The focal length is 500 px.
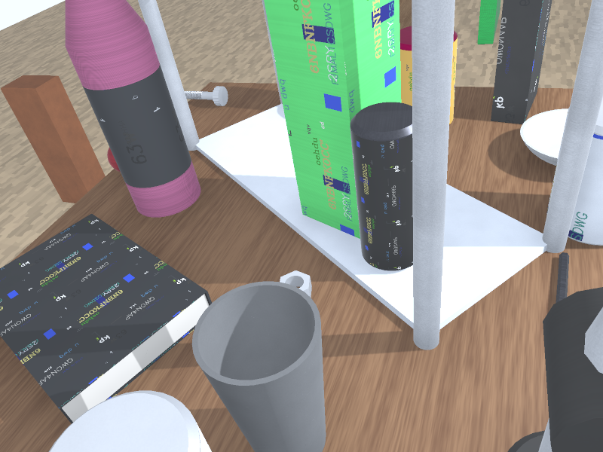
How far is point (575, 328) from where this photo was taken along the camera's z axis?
0.638ft

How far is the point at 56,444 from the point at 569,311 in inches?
9.14

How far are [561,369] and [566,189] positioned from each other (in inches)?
9.31

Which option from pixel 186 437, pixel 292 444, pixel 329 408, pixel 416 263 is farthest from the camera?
pixel 329 408

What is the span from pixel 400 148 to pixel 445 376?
0.163m

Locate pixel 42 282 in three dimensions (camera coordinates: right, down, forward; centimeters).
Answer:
(-23.4, 5.1, 45.0)

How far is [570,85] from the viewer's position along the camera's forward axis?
93.05 inches

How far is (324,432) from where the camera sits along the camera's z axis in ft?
1.035

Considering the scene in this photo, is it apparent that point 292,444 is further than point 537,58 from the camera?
No

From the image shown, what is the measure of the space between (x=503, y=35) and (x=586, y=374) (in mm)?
460

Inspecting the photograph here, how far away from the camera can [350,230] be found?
0.464m

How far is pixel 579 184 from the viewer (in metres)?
0.382

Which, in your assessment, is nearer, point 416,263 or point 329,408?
point 416,263

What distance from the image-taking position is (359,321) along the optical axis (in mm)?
398

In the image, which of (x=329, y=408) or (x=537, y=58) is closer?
(x=329, y=408)

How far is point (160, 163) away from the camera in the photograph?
0.512m

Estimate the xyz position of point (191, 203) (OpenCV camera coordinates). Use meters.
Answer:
(-0.123, -0.026, 0.559)

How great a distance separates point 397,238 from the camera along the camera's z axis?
15.65 inches

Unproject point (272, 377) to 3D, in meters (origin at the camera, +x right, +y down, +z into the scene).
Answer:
(-0.014, 0.071, 0.236)

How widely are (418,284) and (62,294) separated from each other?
0.999ft

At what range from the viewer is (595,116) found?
34.5 centimetres

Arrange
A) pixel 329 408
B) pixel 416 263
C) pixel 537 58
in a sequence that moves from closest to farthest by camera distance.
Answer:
pixel 416 263 < pixel 329 408 < pixel 537 58

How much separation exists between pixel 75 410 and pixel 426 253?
0.269m
